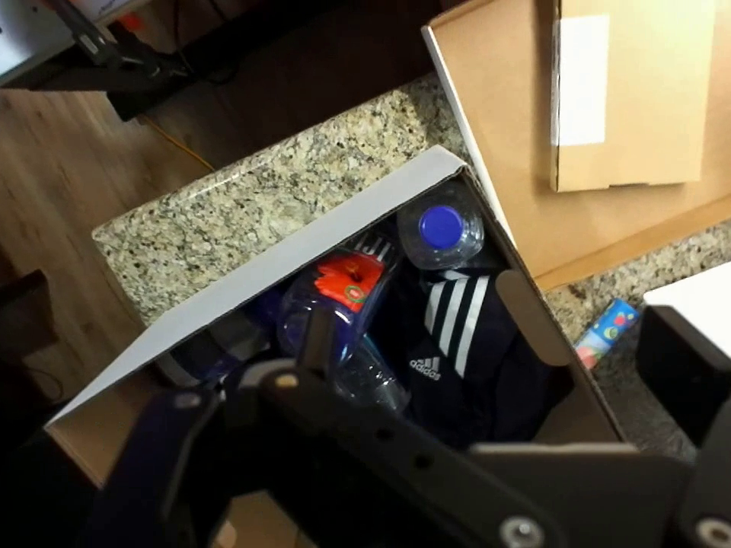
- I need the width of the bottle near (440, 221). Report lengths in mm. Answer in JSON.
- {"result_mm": 63}
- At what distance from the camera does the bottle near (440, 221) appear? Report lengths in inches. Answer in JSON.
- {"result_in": 14.9}
